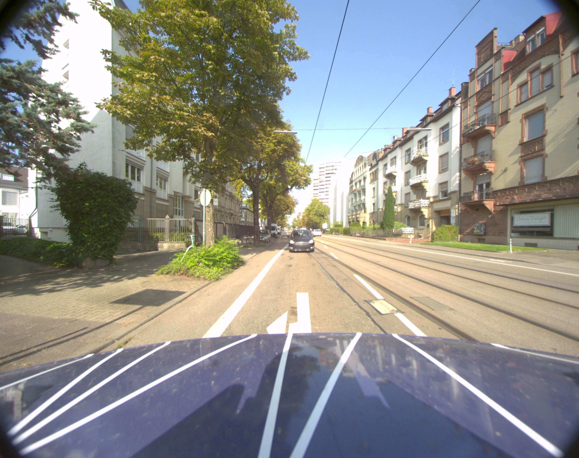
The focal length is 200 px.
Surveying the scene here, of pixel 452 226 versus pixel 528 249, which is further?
pixel 452 226

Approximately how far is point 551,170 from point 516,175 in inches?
91.9

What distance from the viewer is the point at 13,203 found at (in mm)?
35792

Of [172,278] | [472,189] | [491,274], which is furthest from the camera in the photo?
[472,189]

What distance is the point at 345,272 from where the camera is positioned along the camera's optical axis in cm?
753

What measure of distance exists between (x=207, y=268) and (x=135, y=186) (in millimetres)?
15330

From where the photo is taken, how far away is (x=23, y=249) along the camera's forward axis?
9122 millimetres

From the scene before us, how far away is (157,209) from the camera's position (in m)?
19.9

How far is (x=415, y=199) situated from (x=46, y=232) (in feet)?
140

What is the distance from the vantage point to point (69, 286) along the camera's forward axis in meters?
5.41

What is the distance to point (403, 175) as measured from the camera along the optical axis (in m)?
33.8

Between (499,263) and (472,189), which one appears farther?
(472,189)

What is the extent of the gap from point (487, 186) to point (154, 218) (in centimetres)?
3504

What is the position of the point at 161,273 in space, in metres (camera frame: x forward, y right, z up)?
(6.43, -4.09, -1.33)

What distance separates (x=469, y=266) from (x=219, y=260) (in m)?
11.0

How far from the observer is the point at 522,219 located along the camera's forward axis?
16.7 meters

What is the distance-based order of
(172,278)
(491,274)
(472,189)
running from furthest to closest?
(472,189)
(491,274)
(172,278)

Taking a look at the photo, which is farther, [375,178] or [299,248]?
[375,178]

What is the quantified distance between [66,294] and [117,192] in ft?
12.3

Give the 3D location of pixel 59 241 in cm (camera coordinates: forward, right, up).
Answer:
(1895, -2150, -96)

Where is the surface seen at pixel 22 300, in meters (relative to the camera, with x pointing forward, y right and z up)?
(4.40, -5.79, -1.50)

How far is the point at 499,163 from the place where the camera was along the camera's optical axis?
1853 centimetres

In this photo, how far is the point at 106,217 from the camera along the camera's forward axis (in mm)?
6766
